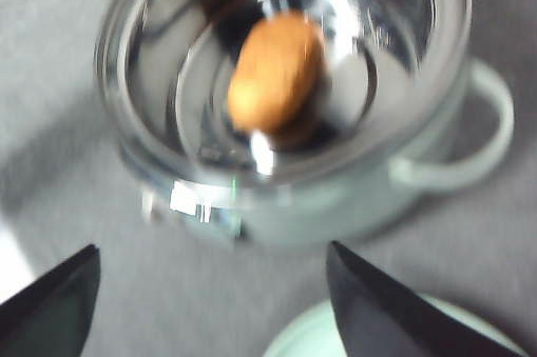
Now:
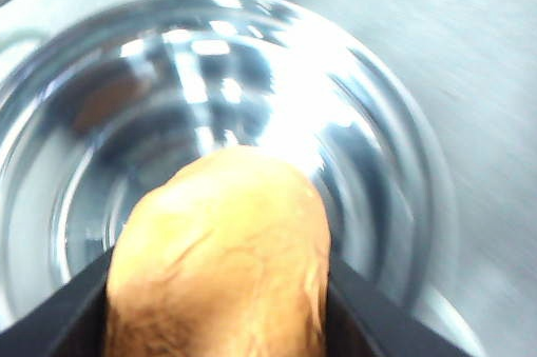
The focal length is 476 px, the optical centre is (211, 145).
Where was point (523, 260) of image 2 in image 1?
out of view
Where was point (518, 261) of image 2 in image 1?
out of view
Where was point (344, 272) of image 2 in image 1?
on the gripper
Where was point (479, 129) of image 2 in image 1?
out of view
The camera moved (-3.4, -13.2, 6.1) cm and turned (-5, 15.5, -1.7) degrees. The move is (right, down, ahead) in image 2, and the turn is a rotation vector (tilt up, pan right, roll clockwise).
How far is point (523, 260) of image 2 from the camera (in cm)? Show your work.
Same point in image 1: out of view, so can't triangulate
Depth by eye ≈ 33.3 cm
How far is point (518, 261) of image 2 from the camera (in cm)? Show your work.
Same point in image 1: out of view, so can't triangulate
Depth by eye ≈ 33.3 cm
